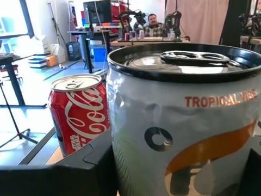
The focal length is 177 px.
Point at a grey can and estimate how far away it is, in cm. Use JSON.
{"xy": [185, 117], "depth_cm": 5.4}
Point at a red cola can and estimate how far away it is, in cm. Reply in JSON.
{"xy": [79, 117], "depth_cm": 17.9}
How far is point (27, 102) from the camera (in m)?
2.808
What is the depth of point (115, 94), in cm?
6.2
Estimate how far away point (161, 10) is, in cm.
396.3
